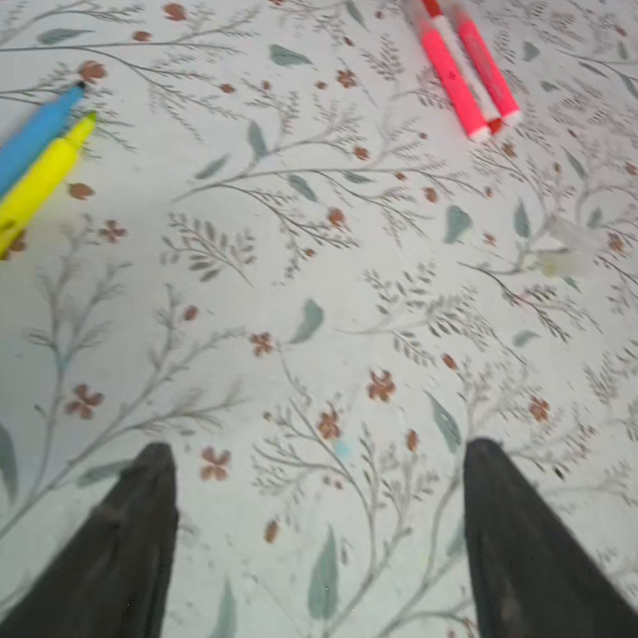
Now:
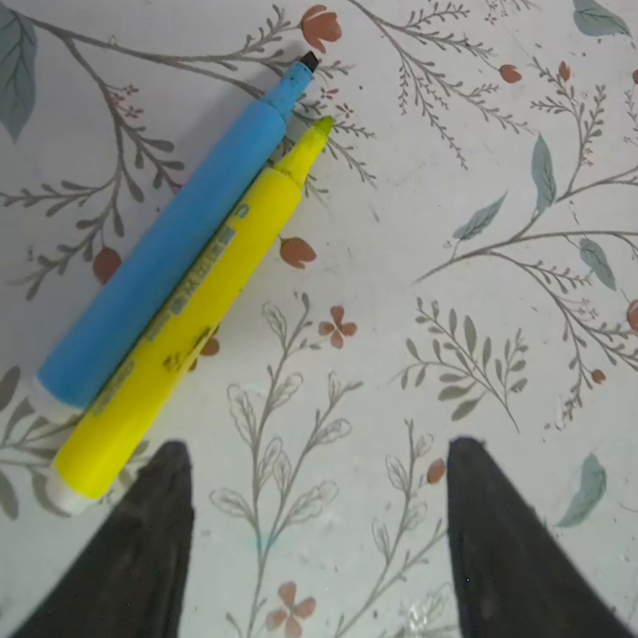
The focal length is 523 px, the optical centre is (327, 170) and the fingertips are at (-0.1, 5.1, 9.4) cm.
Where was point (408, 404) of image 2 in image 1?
[167, 274]
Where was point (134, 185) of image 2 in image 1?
out of view
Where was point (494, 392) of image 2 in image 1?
[231, 264]
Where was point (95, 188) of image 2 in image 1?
out of view
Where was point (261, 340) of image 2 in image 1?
[57, 241]
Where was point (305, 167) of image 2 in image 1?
[78, 137]
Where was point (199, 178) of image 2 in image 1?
[6, 151]
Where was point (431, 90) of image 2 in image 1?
[172, 100]
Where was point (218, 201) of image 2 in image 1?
[18, 156]
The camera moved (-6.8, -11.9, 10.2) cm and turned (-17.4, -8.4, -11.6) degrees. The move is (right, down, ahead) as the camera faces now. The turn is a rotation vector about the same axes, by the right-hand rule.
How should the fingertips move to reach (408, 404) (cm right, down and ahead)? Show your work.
In image 1: (167, 274)
Lens distortion: small
Without the rotation = (167, 274) rotated by (17.4, 8.4, 11.6) degrees = (247, 88)
Shift in y = 88 - 404 = -316 px
Pixels from centre = 88 - 170 = -82 px
Depth = (focal length * move down - pixels from centre * move ahead) / shift = (523 * (-11.9) - (-82) * 10.2) / (-316) = (-6223.7 - (-836.4)) / (-316) = -5387.3 / (-316) = 17.0 cm
Right of the camera: about 2.7 cm
Down from the camera: about 7.1 cm
Offset = (right, down, depth) - fingertips = (2.7, 7.1, 17.0) - (-0.1, 5.1, 9.4) = (2.8, 2.0, 7.6) cm
Is that point where the fingertips would close? no
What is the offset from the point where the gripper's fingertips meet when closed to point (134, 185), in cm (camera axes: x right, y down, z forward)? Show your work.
In image 1: out of view, so can't triangulate
Depth: about 15.8 cm
Right of the camera = (x - centre x) * depth / focal length = (134 - 327) * 15.8 / 523 = -5.8 cm
Down from the camera = (y - centre y) * depth / focal length = (185 - 170) * 15.8 / 523 = 0.5 cm
Offset = (right, down, depth) - fingertips = (-5.8, 0.5, 15.8) - (-0.1, 5.1, 9.4) = (-5.7, -4.6, 6.4) cm
Is that point where the fingertips would close? no
